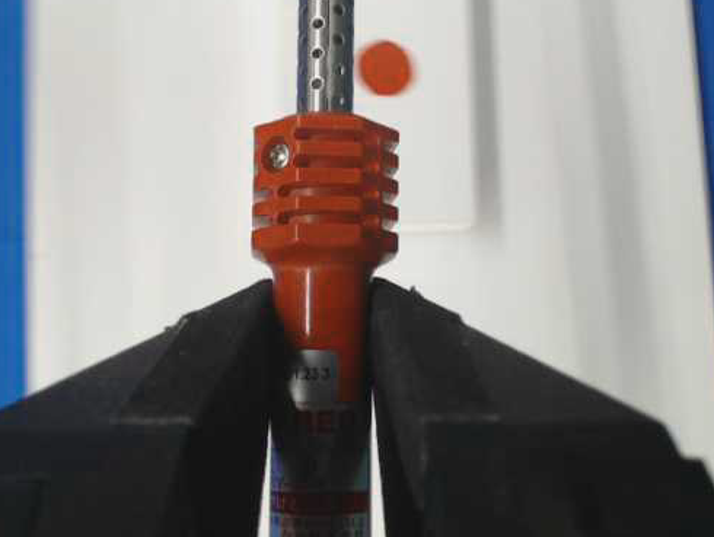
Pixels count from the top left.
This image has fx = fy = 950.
Input: What's the depth to the spot at [583, 444]? Tell me briefly.
Output: Estimated at 3.1 in.
Input: Is the spot at [175, 155] at a shallower depth than the spot at [338, 383]?
Output: no
Input: what is the distance from camera to the spot at [63, 225] minus the distance to the spot at [413, 353]
Answer in a sentence.
Output: The spot at [63, 225] sits 7.9 in further back.
Input: Camera-to-spot at [710, 231] range? Tell me briefly.
Output: 12.9 in from the camera.
